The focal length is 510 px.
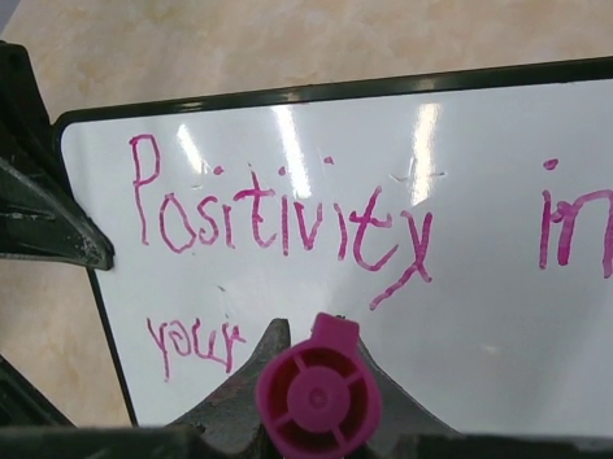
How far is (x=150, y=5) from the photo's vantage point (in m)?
0.510

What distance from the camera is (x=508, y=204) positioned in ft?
0.504

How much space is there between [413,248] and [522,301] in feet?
0.130

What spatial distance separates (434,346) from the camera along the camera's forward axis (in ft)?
0.594

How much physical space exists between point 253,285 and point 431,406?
8.7 cm

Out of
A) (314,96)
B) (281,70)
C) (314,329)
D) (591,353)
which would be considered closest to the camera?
(314,329)

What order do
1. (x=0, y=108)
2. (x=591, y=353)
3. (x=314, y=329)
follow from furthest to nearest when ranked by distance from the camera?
(x=0, y=108) → (x=591, y=353) → (x=314, y=329)

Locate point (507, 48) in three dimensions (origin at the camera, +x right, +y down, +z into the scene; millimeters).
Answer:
(124, -111, 314)

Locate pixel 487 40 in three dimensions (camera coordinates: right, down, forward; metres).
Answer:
(0.115, -0.119, 0.322)

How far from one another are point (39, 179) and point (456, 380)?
0.214 m

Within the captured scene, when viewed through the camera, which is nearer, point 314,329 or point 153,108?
point 314,329

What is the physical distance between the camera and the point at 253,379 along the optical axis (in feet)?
0.320

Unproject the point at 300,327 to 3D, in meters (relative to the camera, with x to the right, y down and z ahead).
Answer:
(-0.002, 0.041, 0.211)

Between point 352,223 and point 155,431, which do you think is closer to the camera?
point 155,431

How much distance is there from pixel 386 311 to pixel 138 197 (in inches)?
4.96

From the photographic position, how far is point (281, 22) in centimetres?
41.6

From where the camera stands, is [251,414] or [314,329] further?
[314,329]

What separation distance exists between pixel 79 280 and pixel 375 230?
32.7 cm

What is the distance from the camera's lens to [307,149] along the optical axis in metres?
0.184

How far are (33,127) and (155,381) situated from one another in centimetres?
14.7

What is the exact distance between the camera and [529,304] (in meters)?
0.159

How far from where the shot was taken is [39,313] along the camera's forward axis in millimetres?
435

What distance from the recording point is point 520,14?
318mm
